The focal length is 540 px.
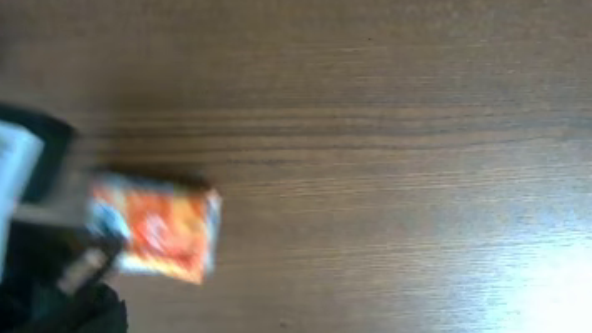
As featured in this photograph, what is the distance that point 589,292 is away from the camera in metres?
0.370

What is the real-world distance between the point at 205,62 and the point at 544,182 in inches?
9.49

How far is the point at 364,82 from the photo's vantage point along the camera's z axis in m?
0.350

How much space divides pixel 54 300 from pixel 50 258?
24 mm

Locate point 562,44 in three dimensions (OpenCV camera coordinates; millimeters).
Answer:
(178, -81, 334)

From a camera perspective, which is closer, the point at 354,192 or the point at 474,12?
the point at 474,12

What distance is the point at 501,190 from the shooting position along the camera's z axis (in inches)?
14.12

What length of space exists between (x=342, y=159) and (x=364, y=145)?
17 mm

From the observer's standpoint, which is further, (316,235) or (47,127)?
(316,235)

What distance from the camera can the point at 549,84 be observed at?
0.340 meters

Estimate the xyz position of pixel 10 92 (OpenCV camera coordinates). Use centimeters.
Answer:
(-17.7, -4.8, 36.8)

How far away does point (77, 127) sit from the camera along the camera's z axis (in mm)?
370

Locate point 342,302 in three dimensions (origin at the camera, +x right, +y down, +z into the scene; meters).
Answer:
(0.034, 0.094, 0.384)

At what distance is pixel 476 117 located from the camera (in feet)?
1.145

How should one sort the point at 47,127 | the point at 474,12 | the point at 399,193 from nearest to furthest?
the point at 47,127 → the point at 474,12 → the point at 399,193

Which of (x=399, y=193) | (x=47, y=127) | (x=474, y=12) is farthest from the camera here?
(x=399, y=193)

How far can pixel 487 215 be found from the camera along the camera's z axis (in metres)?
0.363

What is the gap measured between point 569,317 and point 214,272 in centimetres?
25.4

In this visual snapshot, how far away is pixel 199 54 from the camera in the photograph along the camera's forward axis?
35.4 centimetres

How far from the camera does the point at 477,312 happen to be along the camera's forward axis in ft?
1.243

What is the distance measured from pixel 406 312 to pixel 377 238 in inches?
2.29

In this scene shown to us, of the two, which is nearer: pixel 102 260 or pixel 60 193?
pixel 102 260

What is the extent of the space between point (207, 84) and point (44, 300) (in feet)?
0.512
